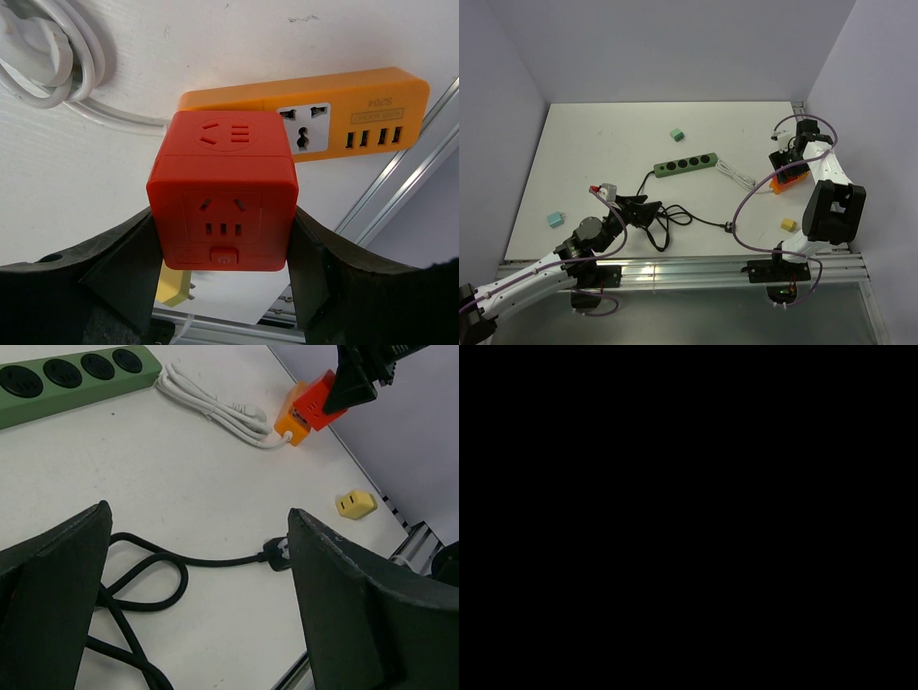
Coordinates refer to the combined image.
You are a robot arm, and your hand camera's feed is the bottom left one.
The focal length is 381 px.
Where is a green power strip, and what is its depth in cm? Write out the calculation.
Location: (40, 383)
Endpoints: (39, 359), (48, 414)
Size in the image = √((48 − 39)² + (414 − 359)²) = 56 px
Real size ≈ 5.3 cm
Distance from the camera = focal length × real size / size in the image = 381 × 5.3 / 56 = 36.1 cm
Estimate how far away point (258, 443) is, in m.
0.535
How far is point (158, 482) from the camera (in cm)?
39.5
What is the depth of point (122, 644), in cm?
28.2
